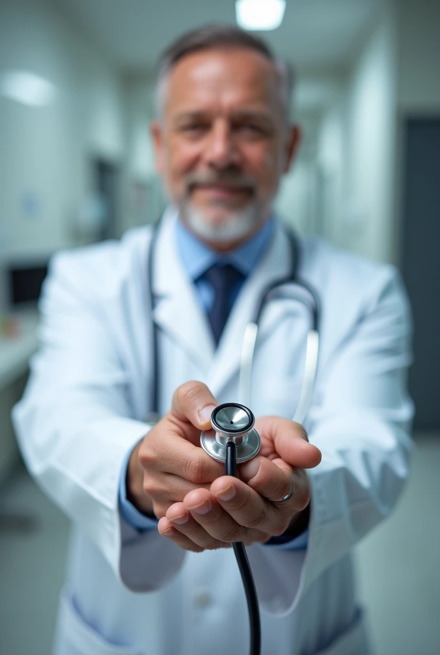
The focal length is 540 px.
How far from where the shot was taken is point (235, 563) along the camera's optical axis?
18.8 inches

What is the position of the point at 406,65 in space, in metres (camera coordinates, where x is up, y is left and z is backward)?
(1.00, -0.72, -2.07)

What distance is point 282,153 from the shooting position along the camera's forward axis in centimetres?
60

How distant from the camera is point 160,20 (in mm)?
1325

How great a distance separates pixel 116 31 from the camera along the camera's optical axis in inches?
85.4

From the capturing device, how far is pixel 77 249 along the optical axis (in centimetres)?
283

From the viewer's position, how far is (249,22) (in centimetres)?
63

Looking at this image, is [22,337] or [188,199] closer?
[188,199]

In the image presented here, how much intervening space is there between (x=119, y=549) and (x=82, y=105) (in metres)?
2.81

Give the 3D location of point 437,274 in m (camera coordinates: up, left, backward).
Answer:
(0.22, -0.91, -2.25)

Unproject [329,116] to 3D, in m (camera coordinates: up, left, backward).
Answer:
(1.39, -0.72, -3.57)

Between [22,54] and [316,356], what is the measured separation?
2073 mm

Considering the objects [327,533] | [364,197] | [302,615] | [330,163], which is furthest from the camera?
[330,163]

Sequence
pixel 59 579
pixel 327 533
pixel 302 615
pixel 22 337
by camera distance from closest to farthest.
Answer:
1. pixel 327 533
2. pixel 302 615
3. pixel 59 579
4. pixel 22 337

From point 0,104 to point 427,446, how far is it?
2.09 m

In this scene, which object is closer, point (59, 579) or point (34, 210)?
point (59, 579)

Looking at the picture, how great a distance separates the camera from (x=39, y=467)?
1.65 feet

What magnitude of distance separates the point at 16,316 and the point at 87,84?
1424 mm

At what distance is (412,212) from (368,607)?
5.14ft

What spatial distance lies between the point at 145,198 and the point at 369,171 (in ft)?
5.05

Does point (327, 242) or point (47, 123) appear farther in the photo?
point (47, 123)

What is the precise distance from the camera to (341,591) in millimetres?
597

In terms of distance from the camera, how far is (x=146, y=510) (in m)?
0.40
